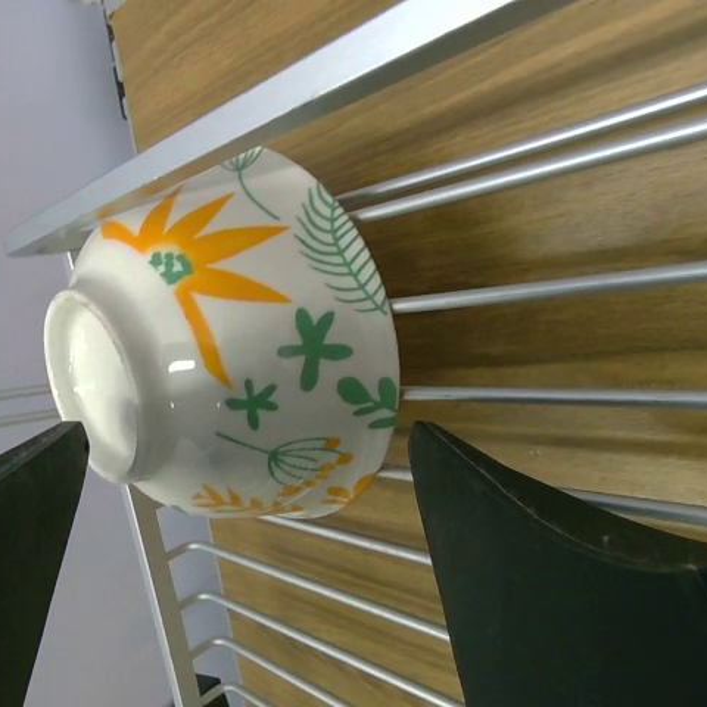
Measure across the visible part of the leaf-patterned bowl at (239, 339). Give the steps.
Actual size ≈ 10.0 cm
Edges: (149, 202), (307, 517)
Apparent size = √((307 − 149)² + (517 − 202)²) = 352 px
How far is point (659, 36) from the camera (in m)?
0.128
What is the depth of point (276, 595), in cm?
29.2
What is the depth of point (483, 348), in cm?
17.6
